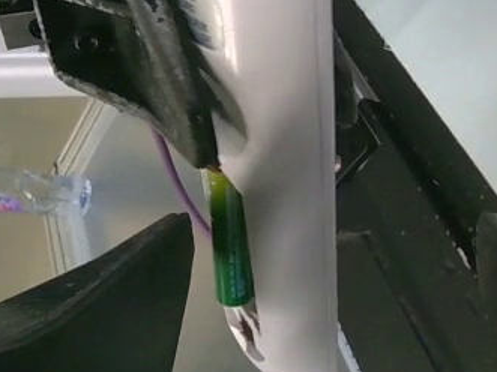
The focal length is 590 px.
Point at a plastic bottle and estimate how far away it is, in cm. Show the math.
Position in the image: (9, 191)
Edge pixels: (8, 212), (11, 169)
Span in the image = √((11 − 8)² + (212 − 169)²) = 43 px
True span ≈ 5.7 cm
Distance from the camera = focal length × true span ÷ span in the image = 590 × 5.7 ÷ 43 = 78.2 cm
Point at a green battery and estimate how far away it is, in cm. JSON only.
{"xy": [228, 248], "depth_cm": 14.4}
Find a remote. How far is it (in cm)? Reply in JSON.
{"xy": [256, 48], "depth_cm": 10.7}
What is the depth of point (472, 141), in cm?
38.7
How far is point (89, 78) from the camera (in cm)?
15.5
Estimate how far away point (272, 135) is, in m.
0.117
